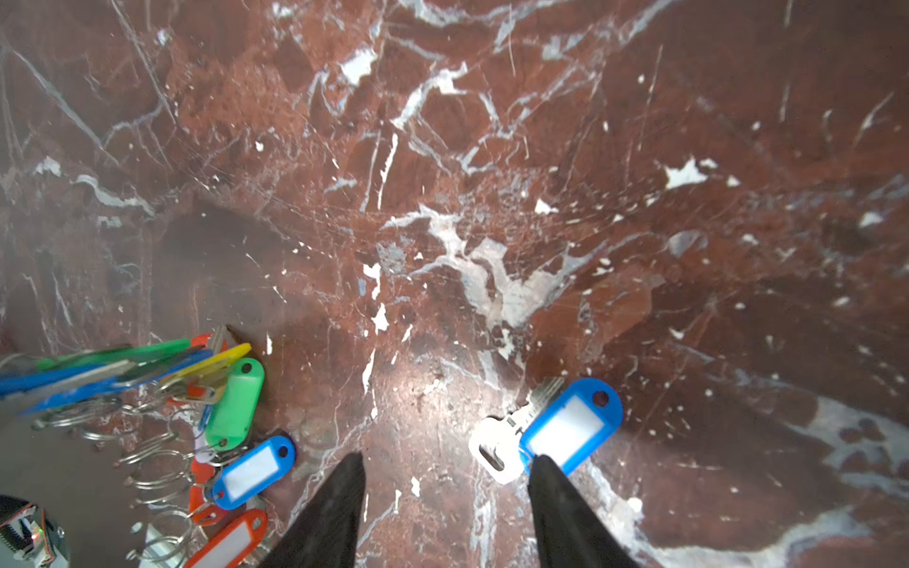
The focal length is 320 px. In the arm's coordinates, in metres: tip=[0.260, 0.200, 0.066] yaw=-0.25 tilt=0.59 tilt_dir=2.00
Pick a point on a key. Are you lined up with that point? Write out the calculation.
Key: pixel (497, 434)
Where the gripper would land: (488, 399)
Error right in the picture ≈ 0.004 m
Error up in the picture ≈ -0.015 m
Picture right, in the arm's axes = (cos(yaw), sin(yaw)) = (cos(-0.25), sin(-0.25)) = (0.969, -0.247)
Picture up, in the arm's axes = (-sin(yaw), cos(yaw)) = (0.247, 0.969)
Move = error right * picture right + error up * picture up = 0.004 * (0.969, -0.247) + (-0.015) * (0.247, 0.969) = (0.000, -0.016) m
New position = tip + move = (0.260, 0.200) + (0.000, -0.016) = (0.260, 0.184) m
Distance to move = sqrt(0.000^2 + (-0.016)^2) = 0.016 m
Lined up (within 0.02 m)? 0.016 < 0.02, so yes
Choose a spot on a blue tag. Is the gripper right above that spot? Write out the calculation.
Blue tag: pixel (582, 419)
Where the gripper would land: (488, 399)
Error right in the picture ≈ 0.039 m
Error up in the picture ≈ 0.000 m
Picture right, in the arm's axes = (cos(yaw), sin(yaw)) = (cos(-0.25), sin(-0.25)) = (0.969, -0.247)
Picture up, in the arm's axes = (-sin(yaw), cos(yaw)) = (0.247, 0.969)
Move = error right * picture right + error up * picture up = 0.039 * (0.969, -0.247) + 0.000 * (0.247, 0.969) = (0.038, -0.010) m
New position = tip + move = (0.260, 0.200) + (0.038, -0.010) = (0.298, 0.190) m
Distance to move = sqrt(0.038^2 + (-0.010)^2) = 0.039 m
Lined up (within 0.02 m)? 0.039 >= 0.02, so no
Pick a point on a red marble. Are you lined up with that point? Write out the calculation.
Red marble: pixel (276, 174)
Where the gripper would land: (488, 399)
Error right in the picture ≈ -0.129 m
Error up in the picture ≈ 0.112 m
Picture right, in the arm's axes = (cos(yaw), sin(yaw)) = (cos(-0.25), sin(-0.25)) = (0.969, -0.247)
Picture up, in the arm's axes = (-sin(yaw), cos(yaw)) = (0.247, 0.969)
Move = error right * picture right + error up * picture up = -0.129 * (0.969, -0.247) + 0.112 * (0.247, 0.969) = (-0.097, 0.140) m
New position = tip + move = (0.260, 0.200) + (-0.097, 0.140) = (0.163, 0.340) m
Distance to move = sqrt((-0.097)^2 + 0.140^2) = 0.170 m
Lined up (within 0.02 m)? 0.170 >= 0.02, so no
